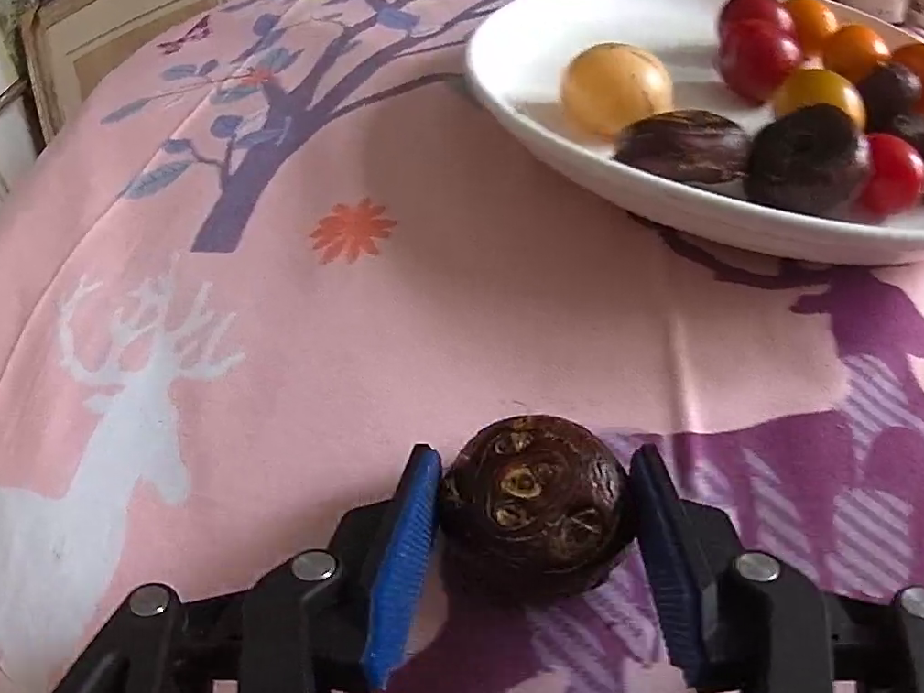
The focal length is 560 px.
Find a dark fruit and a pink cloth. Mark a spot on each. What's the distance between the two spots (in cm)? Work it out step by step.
Dark fruit: at (533, 510), depth ≈ 10.0 cm
Pink cloth: at (284, 262), depth ≈ 18.7 cm
Difference across the image ≈ 10.5 cm
Depth difference = 18.7 - 10.0 = 8.7 cm
Total distance = sqrt(difference across the image^2 + depth difference^2) = sqrt(10.5^2 + 8.7^2) = 13.6 cm
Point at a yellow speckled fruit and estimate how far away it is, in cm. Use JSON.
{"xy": [614, 84], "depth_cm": 19.0}
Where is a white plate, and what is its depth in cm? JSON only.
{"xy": [518, 55], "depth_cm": 23.7}
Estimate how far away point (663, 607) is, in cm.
8.5
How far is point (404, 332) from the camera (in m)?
0.163
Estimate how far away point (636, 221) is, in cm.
18.7
